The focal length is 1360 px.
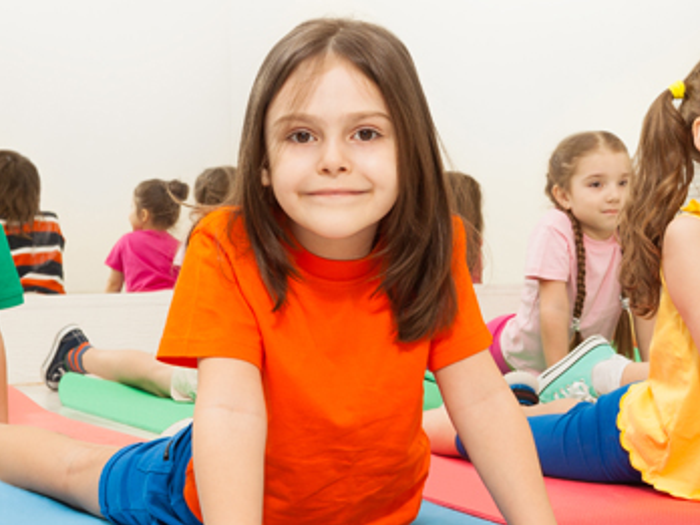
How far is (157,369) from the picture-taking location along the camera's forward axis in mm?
3978

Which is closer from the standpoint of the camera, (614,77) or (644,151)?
(644,151)

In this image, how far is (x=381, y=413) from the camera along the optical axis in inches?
67.3

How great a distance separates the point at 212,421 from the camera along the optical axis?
1.58 metres

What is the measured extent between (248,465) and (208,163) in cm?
645

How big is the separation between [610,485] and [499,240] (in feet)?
15.1

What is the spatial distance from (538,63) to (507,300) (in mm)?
1667

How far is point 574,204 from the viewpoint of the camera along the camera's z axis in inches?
147

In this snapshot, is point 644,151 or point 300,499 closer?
point 300,499

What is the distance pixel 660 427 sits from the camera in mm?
2355

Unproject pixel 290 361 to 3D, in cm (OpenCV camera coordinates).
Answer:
(-7, 12, 167)

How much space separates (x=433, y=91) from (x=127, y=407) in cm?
399

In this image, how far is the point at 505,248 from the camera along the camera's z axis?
7.02 meters

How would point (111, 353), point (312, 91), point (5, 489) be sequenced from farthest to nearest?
point (111, 353) > point (5, 489) > point (312, 91)

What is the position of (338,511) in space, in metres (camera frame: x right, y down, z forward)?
(-0.01, 0.33, 1.76)

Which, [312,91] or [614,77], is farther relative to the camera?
[614,77]

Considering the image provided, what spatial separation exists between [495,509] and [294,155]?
0.85m

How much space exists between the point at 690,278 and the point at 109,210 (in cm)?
565

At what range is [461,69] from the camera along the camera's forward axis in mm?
7188

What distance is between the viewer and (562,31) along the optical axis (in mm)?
6709

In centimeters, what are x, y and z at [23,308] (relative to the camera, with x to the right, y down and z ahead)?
(-119, 17, 508)

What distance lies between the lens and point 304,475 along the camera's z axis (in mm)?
1722

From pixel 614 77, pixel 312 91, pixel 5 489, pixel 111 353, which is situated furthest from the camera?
pixel 614 77
